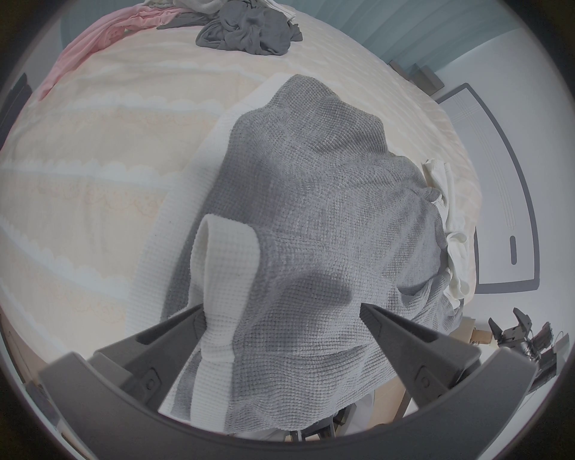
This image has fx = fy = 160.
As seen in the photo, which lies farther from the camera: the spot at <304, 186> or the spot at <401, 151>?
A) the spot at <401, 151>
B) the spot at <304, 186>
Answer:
A)
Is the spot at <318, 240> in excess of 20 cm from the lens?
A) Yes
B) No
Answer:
B)
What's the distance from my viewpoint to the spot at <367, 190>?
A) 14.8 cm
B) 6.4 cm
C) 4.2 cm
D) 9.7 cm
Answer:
A)
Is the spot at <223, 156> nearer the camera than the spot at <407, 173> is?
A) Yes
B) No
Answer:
A)
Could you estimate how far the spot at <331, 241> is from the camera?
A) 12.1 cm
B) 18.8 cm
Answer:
A)
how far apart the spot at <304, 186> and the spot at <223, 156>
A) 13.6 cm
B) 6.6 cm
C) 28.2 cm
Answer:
B)
